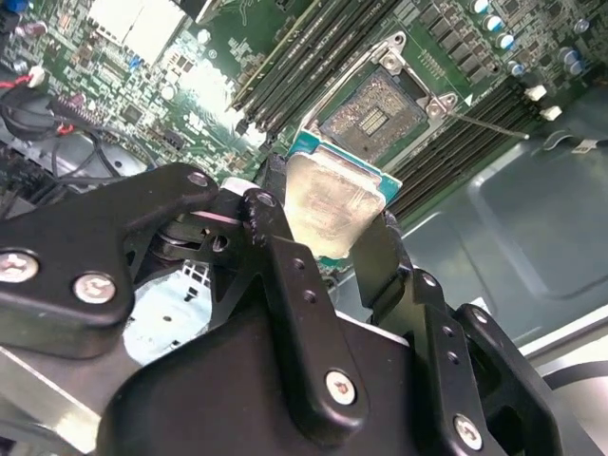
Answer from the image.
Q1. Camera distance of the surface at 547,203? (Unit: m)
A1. ~0.23 meters

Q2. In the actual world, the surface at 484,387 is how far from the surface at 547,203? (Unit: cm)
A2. ~18 centimeters

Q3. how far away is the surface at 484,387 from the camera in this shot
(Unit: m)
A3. ~0.10 meters

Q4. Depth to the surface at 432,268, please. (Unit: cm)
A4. ~27 centimeters

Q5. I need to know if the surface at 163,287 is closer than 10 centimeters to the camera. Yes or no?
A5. no

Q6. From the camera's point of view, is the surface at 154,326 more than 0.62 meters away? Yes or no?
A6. no

